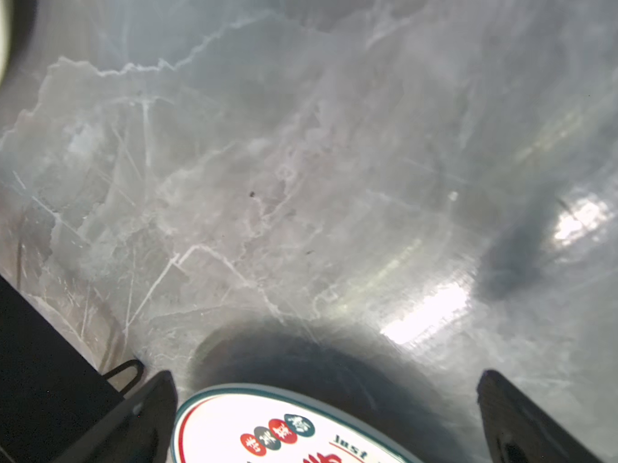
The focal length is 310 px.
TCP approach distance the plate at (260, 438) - 4.3 cm
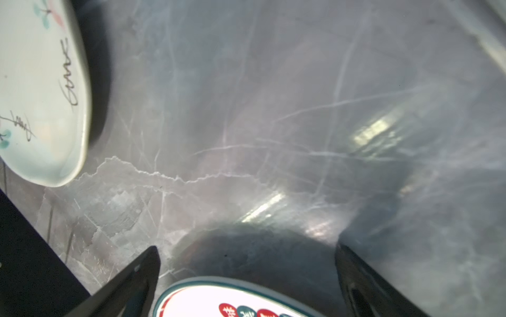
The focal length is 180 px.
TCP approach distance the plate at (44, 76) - 8.4 cm
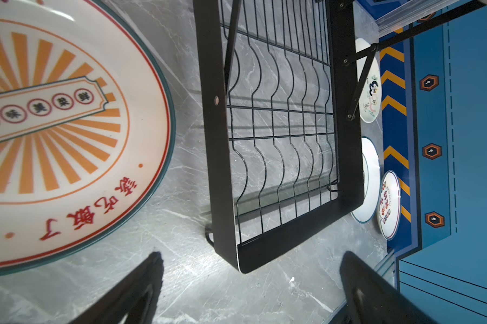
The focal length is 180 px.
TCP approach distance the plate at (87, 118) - 9.5 cm
